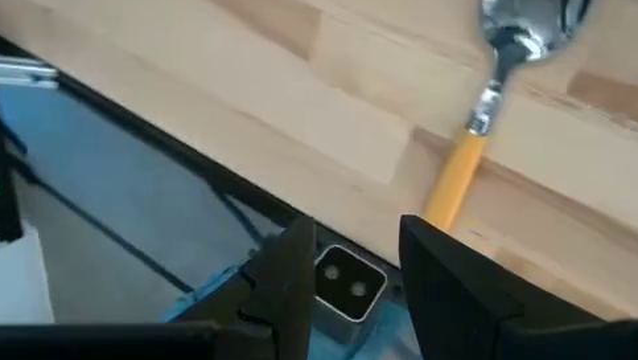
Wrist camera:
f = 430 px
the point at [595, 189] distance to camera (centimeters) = 20.1
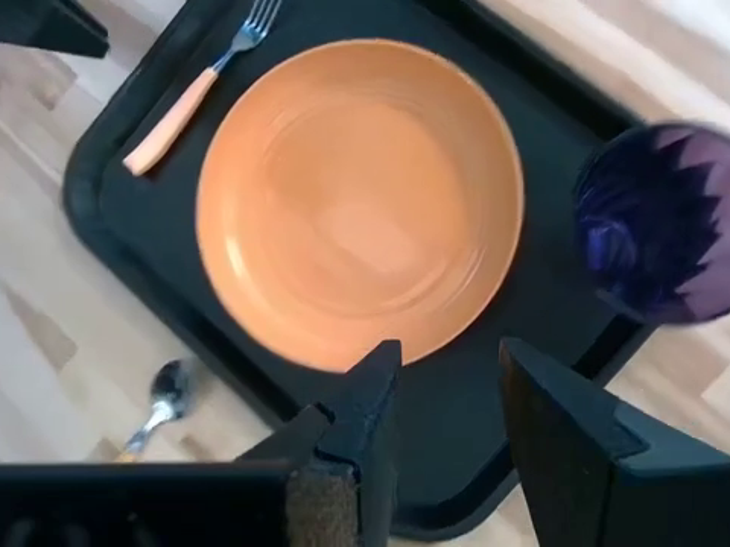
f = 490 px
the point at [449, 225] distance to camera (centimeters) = 37.9
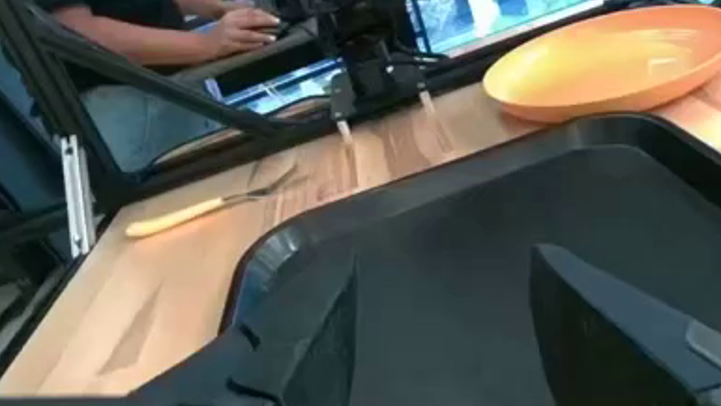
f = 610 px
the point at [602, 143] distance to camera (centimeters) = 49.4
